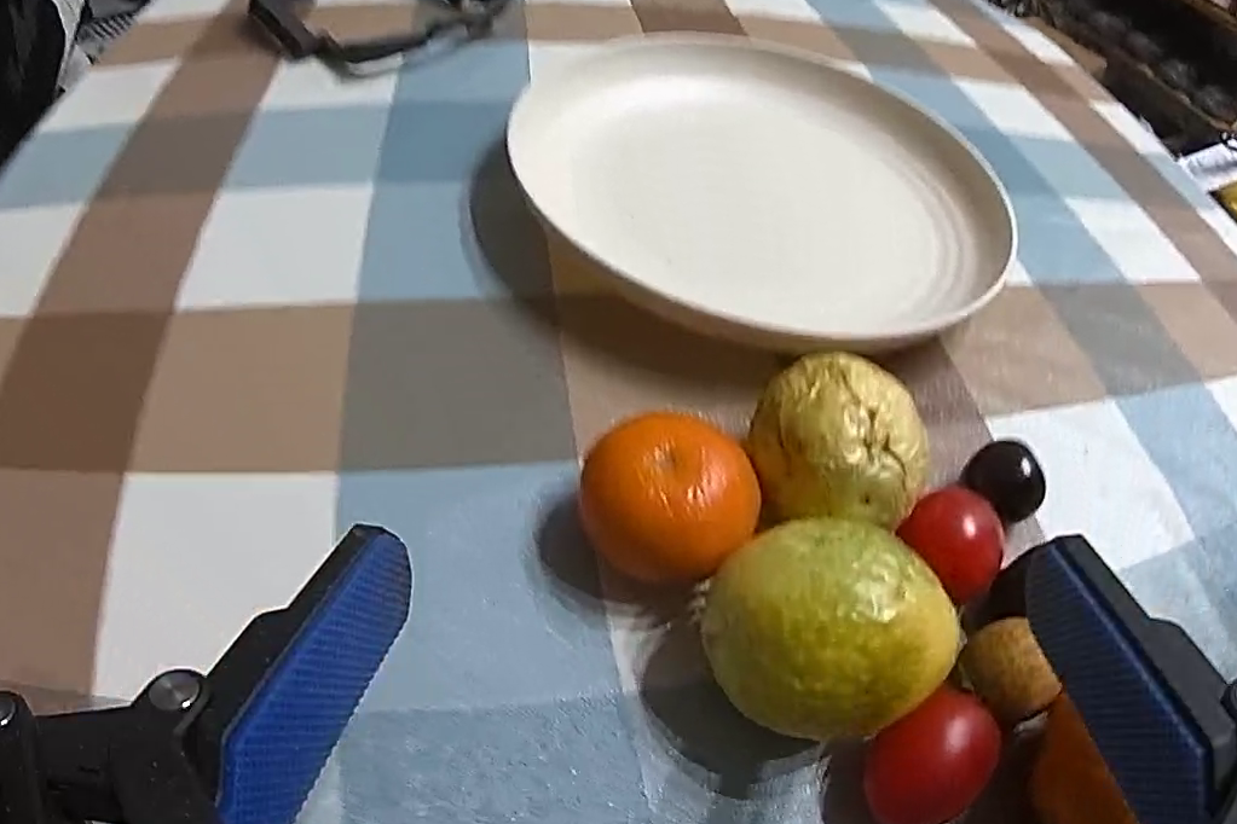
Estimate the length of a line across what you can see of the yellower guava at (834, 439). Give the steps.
Physical size ≈ 4.3 cm
Opposite edges: (748, 434), (929, 445)
Apparent size = √((929 - 748)² + (445 - 434)²) = 181 px
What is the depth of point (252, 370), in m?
0.190
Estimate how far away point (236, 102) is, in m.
0.286
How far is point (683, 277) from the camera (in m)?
0.250
